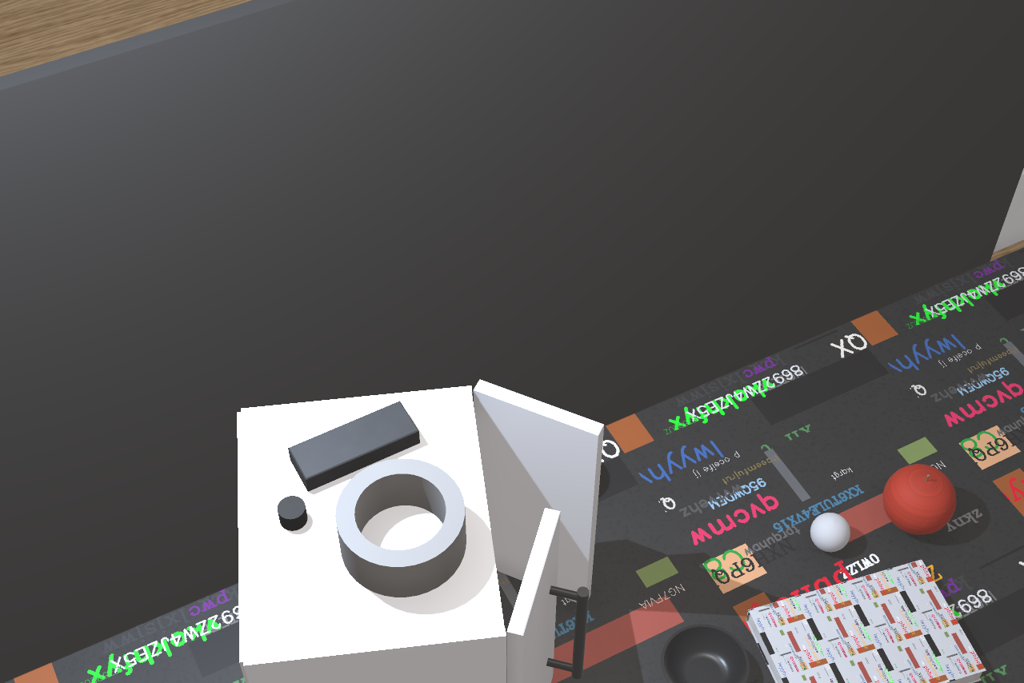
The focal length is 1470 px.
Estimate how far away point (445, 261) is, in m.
1.900
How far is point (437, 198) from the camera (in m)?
1.811
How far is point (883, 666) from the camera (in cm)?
150.3
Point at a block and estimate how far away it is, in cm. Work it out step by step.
Position in the image: (354, 445)
Edge pixels: (296, 470), (412, 420)
Span in the image = √((412 - 296)² + (470 - 420)²) = 126 px
True span ≈ 11.2 cm
Distance = focal length × true span / span in the image = 1470 × 11.2 / 126 = 130.7 cm
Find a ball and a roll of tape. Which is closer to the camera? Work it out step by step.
Ball: pixel (830, 532), depth ≈ 158.7 cm
Roll of tape: pixel (398, 491), depth ≈ 126.9 cm
Comparison: 126.9 < 158.7
Answer: roll of tape
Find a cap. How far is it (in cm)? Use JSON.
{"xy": [292, 513], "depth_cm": 125.9}
